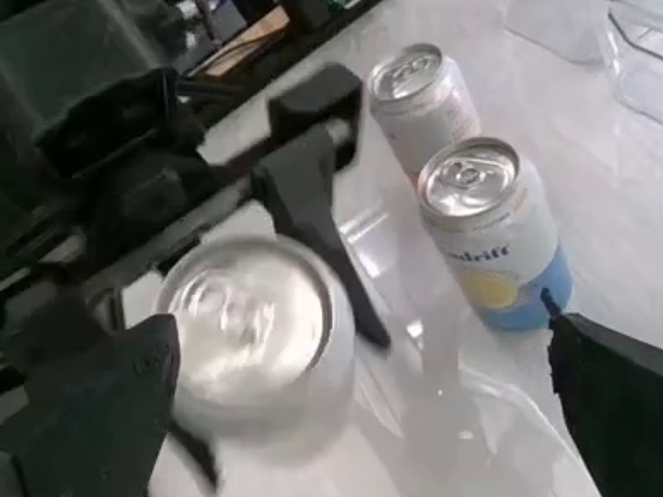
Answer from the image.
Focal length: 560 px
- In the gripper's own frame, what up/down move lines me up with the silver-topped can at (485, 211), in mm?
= down 28
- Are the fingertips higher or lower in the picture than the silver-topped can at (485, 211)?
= lower
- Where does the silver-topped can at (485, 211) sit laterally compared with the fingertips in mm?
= right 73
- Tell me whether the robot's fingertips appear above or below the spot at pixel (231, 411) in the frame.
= above
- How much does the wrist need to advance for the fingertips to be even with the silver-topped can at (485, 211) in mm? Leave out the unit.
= 169
